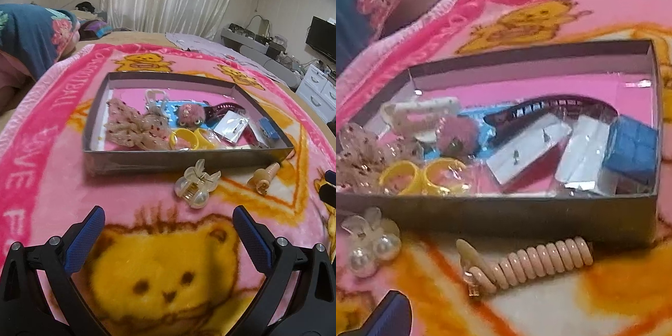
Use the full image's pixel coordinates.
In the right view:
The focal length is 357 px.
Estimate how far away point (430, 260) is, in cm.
22.1
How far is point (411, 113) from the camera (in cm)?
28.9
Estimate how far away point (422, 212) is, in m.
0.221
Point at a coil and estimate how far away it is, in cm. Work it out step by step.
Position in the image: (540, 267)
Edge pixels: (461, 268), (585, 267)
Span in the image = √((585 - 461)² + (268 - 267)²) = 124 px
Actual span ≈ 7.1 cm
Depth = focal length × actual span / span in the image = 357 × 7.1 / 124 = 20.4 cm
